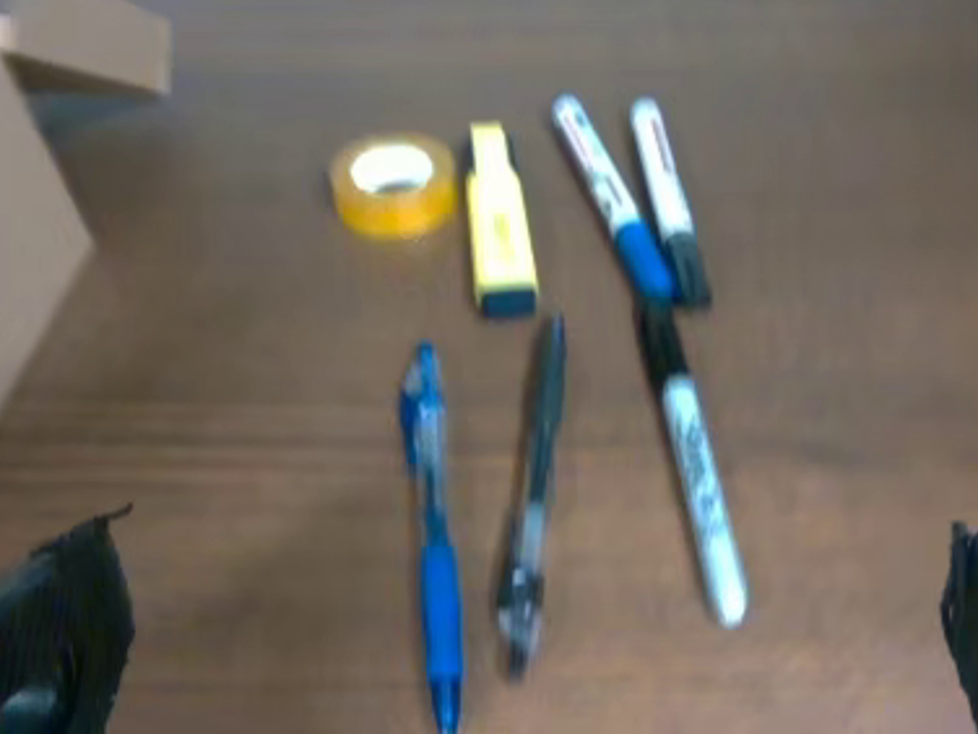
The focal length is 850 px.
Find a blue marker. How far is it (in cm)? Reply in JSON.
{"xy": [635, 243], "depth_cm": 36.7}
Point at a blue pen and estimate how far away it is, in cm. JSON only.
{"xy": [422, 391], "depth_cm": 31.8}
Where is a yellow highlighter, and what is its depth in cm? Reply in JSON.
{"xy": [503, 251], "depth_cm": 36.2}
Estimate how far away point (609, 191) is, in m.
0.391
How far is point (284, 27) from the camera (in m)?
0.519
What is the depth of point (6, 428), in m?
0.312
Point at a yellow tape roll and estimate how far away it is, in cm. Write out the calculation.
Pixel: (391, 170)
Endpoints: (334, 187), (456, 187)
Apparent size = 456 - 334 = 122 px
True size ≈ 5.6 cm
Depth = focal length * true size / apparent size = 850 * 5.6 / 122 = 39.0 cm
